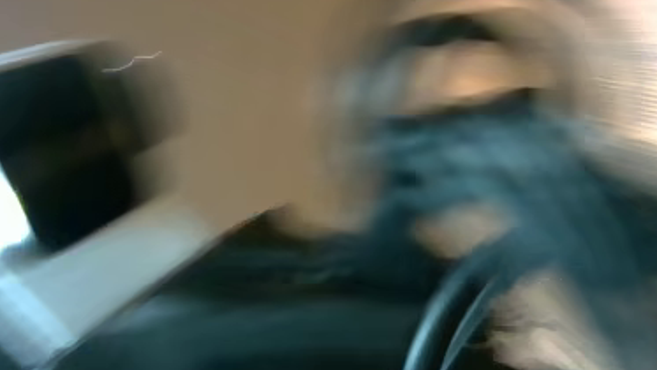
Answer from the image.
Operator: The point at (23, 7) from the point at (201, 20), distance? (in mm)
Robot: 195 millimetres
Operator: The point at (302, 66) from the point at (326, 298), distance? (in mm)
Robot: 689 millimetres
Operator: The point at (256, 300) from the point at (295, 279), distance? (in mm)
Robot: 10 millimetres
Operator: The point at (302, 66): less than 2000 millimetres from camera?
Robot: yes
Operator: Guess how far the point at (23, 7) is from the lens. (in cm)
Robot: 72.1 centimetres
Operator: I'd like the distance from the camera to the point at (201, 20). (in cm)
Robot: 75.2 centimetres
